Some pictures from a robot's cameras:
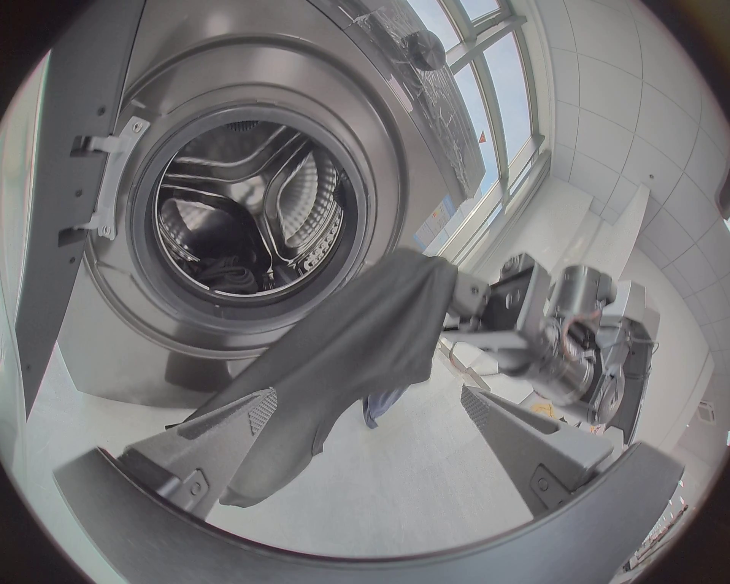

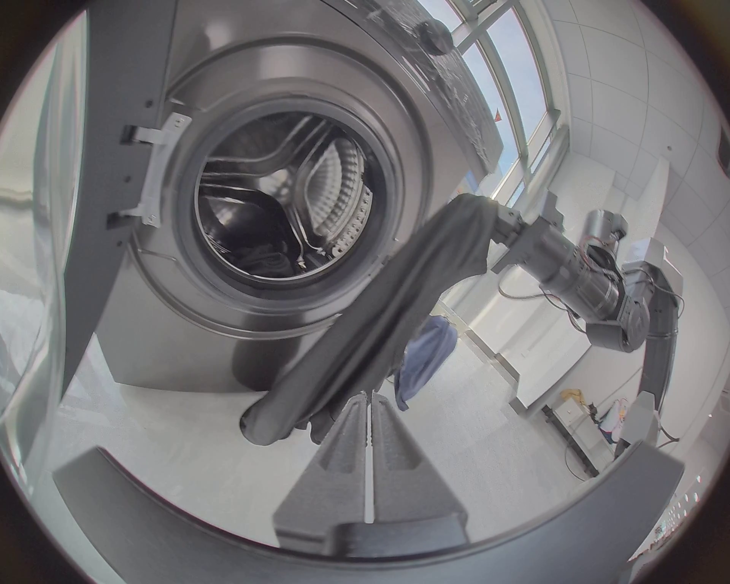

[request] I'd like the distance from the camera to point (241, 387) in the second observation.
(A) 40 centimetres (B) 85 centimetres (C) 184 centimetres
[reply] A
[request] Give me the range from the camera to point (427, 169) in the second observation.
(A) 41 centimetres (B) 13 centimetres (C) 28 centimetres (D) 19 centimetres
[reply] C
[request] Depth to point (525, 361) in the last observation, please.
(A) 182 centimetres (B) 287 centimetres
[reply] A
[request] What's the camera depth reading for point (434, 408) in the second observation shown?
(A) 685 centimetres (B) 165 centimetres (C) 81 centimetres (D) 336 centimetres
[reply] C
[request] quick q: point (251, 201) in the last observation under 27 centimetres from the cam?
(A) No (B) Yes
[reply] A
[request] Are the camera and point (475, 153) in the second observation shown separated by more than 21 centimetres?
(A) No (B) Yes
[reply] B
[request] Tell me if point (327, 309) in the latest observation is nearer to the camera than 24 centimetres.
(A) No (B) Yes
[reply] A
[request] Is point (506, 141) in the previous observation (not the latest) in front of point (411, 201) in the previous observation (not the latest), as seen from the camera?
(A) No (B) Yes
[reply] A
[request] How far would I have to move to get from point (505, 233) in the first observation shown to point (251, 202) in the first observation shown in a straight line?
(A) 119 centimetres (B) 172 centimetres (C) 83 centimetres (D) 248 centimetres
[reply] D
